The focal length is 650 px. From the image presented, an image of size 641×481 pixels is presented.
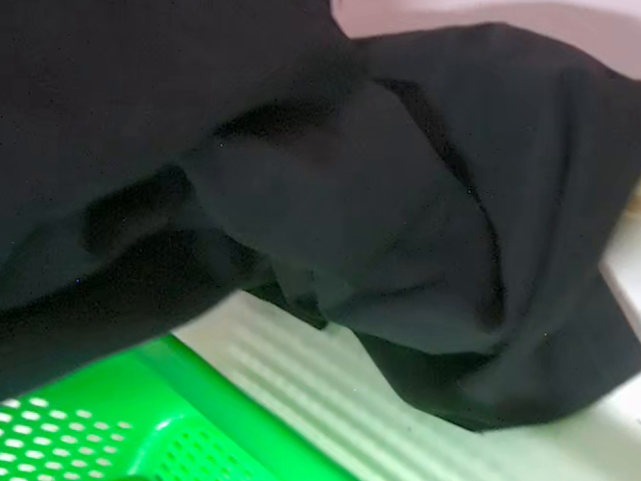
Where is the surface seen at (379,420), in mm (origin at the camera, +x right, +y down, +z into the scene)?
(30, 85, 315)

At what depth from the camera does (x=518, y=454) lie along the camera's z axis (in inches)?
10.88

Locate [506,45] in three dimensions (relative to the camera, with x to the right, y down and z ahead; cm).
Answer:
(8.0, -7.6, 27.6)

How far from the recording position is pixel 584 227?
0.762ft

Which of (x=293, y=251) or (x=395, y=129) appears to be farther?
(x=395, y=129)

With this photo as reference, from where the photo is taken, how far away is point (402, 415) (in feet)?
1.016

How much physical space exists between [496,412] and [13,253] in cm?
19.1

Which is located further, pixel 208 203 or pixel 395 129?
pixel 395 129

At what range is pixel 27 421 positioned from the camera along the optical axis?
338 millimetres

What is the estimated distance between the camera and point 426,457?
29.7cm

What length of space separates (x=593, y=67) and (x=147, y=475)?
302mm

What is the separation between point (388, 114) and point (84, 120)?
4.98 inches

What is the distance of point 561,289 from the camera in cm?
23.6

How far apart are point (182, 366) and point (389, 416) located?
11.2cm

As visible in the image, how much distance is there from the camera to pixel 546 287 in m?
0.237

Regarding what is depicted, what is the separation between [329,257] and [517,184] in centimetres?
7.8

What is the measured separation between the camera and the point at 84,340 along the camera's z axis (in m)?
0.204

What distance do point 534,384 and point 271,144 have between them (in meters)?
0.141

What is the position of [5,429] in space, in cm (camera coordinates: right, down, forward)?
(-15.2, 8.9, 33.3)

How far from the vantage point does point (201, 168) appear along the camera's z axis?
0.222 m
